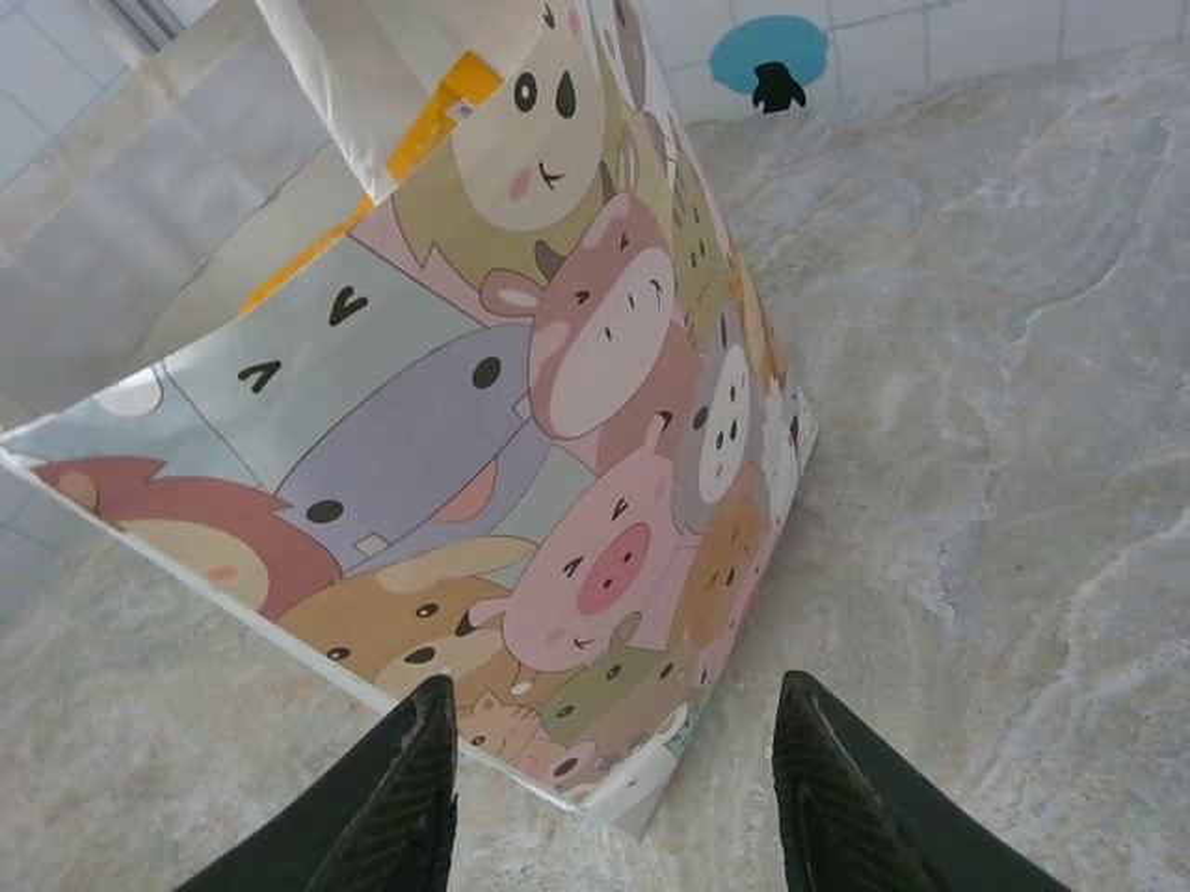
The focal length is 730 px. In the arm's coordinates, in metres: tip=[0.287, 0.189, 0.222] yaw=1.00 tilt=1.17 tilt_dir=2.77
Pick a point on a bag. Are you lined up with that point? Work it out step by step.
Bag: at (497, 450)
Where the gripper would land if it went straight down: below the picture
Gap right in the picture: about -0.026 m
Gap up in the picture: about 0.053 m
Picture right, in the arm's axes = (cos(yaw), sin(yaw)) = (cos(1.00), sin(1.00)) = (0.540, 0.841)
Picture up, in the arm's axes = (-sin(yaw), cos(yaw)) = (-0.841, 0.540)
Move = gap right * picture right + gap up * picture up = -0.026 * (0.540, 0.841) + 0.053 * (-0.841, 0.540) = (-0.059, 0.007) m
Target = tip + move = (0.287, 0.189) + (-0.059, 0.007) = (0.228, 0.196) m
Length of the move = sqrt((-0.059)^2 + 0.007^2) = 0.059 m
Lined up (within 0.02 m)? 0.059 >= 0.02, so no
